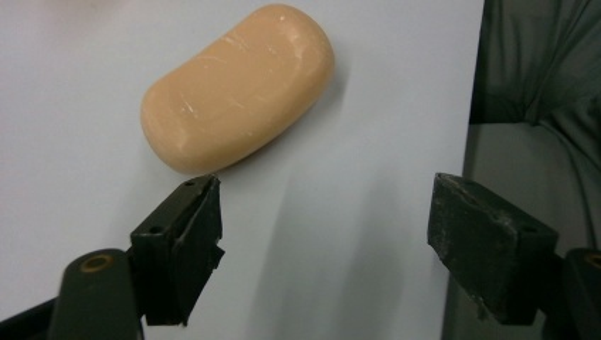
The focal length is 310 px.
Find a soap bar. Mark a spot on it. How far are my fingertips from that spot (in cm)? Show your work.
Where the fingertips would meet: at (326, 190), depth ~ 11.4 cm
Soap bar: at (220, 106), depth ~ 13.6 cm
Ahead = object depth - fingertip depth = 13.6 - 11.4 = 2.2 cm
Right of the fingertips ~ -4.5 cm
Down from the fingertips ~ -3.5 cm
Distance = sqrt(ahead**2 + right**2 + down**2) = sqrt(2.2**2 + (-4.5)**2 + (-3.5)**2) = 6.1 cm
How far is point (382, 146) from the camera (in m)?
0.142
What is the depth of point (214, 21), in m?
0.182
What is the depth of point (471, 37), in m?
0.150
